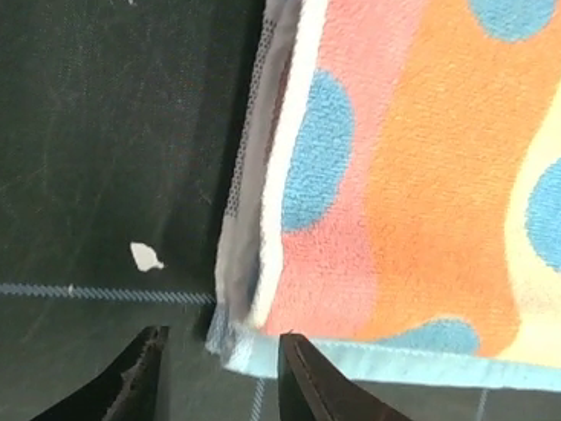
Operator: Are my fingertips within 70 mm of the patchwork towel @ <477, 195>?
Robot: no
